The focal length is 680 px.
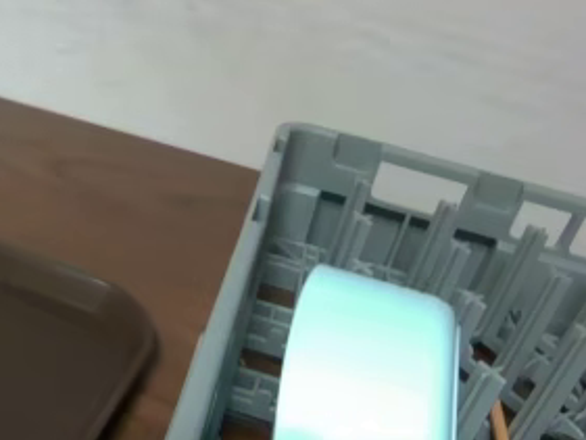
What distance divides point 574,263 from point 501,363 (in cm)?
9.7

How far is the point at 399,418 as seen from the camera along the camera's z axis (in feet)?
0.638

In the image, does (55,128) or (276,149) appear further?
(55,128)

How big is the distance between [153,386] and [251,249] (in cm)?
10.3

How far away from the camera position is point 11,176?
0.496 meters

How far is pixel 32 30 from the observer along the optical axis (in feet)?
1.962

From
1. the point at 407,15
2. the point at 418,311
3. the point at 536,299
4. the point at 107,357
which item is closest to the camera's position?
the point at 418,311

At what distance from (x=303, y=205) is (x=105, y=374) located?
196 mm

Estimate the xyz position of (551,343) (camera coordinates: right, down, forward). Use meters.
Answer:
(0.164, 0.080, 0.466)

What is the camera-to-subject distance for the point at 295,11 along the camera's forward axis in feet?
1.883

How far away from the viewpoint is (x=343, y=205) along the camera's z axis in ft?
1.591

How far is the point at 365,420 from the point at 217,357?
57 millimetres

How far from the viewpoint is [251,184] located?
1.974 feet

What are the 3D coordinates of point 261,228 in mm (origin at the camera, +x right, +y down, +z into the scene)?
(-16, 4, 322)

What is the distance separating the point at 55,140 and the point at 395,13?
30.3 centimetres

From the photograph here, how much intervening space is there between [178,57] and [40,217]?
213mm

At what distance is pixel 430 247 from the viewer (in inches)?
19.21

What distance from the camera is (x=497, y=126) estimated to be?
599 mm

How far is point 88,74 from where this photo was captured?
2.002 feet

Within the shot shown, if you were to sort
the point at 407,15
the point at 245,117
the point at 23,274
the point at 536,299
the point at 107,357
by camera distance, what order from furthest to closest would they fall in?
the point at 245,117
the point at 407,15
the point at 536,299
the point at 23,274
the point at 107,357

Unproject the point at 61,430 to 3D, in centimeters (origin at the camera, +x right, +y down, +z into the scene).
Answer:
(-10.7, 9.8, 29.7)

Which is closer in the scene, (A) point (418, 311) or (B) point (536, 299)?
(A) point (418, 311)

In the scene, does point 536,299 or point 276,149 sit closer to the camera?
point 276,149
